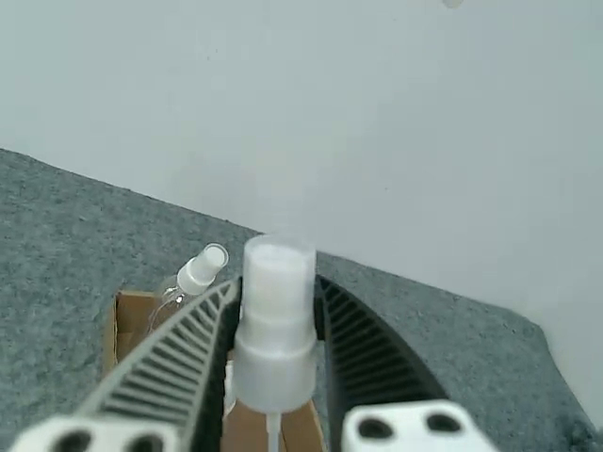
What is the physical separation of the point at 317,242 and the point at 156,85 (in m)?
0.33

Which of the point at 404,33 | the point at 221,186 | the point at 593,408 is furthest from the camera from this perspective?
the point at 593,408

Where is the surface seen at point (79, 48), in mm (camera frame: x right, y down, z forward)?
(-236, -193, 457)

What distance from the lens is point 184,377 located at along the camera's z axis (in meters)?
0.09

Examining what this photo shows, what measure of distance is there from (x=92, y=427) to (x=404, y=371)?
0.06 metres

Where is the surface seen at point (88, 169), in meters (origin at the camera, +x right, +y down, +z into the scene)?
(-0.275, -0.077, 0.553)

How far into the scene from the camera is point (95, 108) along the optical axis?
0.50 meters

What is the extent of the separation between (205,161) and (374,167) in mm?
229

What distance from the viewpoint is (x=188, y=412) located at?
80 mm

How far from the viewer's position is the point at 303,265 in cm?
11.9

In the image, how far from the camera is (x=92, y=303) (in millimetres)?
419

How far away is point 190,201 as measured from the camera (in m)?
0.60

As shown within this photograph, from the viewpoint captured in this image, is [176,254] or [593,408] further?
[593,408]

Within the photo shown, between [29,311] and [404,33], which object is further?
[404,33]

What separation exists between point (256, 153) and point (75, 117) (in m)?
0.22

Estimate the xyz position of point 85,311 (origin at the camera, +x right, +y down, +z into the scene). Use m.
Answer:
(-0.206, 0.079, 0.410)

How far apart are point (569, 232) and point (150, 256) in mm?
654

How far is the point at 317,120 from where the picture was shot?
53.3 centimetres

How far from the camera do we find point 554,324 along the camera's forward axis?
83.8 centimetres

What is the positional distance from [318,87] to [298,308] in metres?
0.43

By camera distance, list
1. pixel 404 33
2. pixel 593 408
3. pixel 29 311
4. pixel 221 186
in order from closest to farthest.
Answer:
pixel 29 311
pixel 404 33
pixel 221 186
pixel 593 408

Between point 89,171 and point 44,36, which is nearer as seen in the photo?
point 44,36

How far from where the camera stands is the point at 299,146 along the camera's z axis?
21.81 inches
